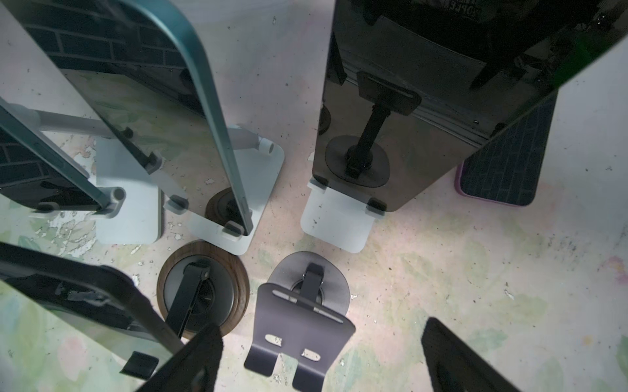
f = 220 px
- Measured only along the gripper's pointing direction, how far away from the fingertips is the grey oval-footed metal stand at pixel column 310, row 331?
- 24 millimeters
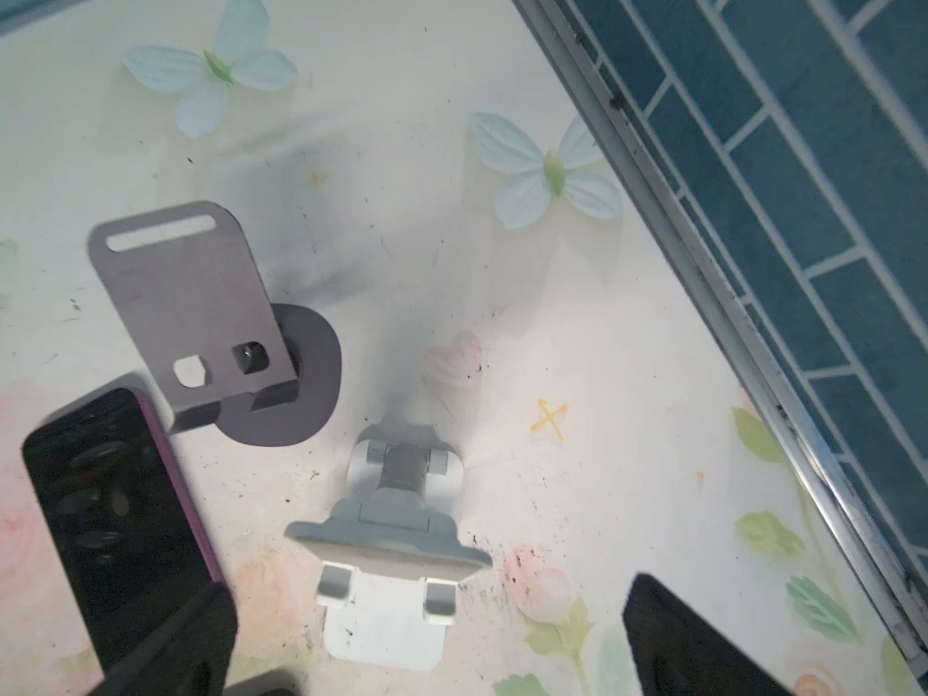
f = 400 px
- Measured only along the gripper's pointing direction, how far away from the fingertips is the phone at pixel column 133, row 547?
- 99 millimeters
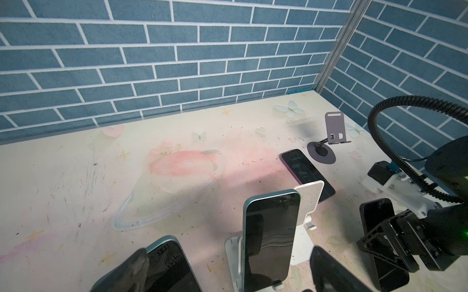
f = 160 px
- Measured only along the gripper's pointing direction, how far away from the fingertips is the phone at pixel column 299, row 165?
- 326 millimeters
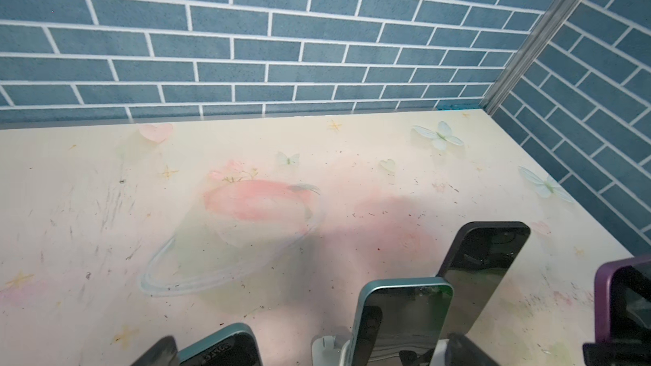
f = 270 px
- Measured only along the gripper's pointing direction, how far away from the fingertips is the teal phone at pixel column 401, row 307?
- 73 millimeters
